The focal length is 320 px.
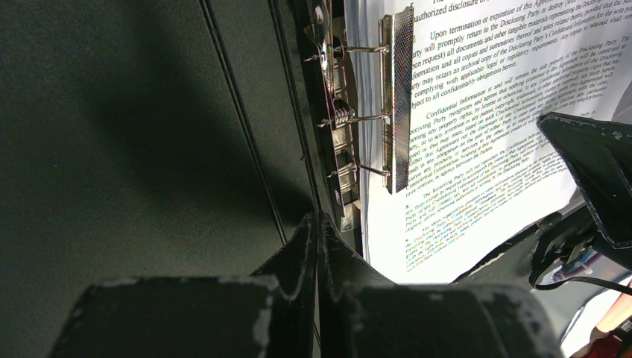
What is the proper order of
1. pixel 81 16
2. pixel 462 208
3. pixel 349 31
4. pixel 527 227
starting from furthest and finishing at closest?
pixel 527 227 > pixel 462 208 > pixel 349 31 > pixel 81 16

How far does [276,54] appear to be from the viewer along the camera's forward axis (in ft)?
0.349

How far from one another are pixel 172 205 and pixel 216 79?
0.155ft

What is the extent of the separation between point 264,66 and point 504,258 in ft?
0.917

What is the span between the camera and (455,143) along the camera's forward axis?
167 mm

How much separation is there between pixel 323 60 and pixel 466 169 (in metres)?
0.120

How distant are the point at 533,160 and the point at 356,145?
159mm

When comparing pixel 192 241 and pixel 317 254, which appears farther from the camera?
pixel 192 241

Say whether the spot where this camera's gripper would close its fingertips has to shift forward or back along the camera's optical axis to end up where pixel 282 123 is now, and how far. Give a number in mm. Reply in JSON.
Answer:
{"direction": "back", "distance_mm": 29}

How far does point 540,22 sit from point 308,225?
5.81 inches

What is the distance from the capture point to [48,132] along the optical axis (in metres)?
0.088

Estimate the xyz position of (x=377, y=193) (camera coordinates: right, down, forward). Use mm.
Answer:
(27, 6, 154)

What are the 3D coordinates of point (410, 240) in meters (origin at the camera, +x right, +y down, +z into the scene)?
(0.052, 0.035, 0.188)

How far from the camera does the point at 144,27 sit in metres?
0.087

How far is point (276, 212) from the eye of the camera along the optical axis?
0.458 ft

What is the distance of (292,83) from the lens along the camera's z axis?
114 millimetres

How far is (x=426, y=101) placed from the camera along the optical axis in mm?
143

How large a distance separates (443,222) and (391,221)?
0.160ft

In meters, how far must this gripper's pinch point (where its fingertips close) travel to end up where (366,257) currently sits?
0.041

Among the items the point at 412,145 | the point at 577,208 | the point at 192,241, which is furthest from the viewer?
the point at 577,208

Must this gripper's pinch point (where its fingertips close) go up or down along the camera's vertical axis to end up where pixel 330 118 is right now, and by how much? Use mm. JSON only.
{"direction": "up", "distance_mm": 41}

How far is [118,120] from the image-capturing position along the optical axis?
0.094m

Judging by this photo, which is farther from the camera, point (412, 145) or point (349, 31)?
point (412, 145)

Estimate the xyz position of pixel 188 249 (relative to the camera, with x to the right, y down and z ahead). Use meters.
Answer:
(-0.053, 0.027, 0.128)

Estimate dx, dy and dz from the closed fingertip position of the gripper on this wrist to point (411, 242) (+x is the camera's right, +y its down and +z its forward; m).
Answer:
(0.055, 0.018, 0.040)

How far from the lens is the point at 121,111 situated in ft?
0.305

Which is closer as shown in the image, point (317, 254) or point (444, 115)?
point (317, 254)
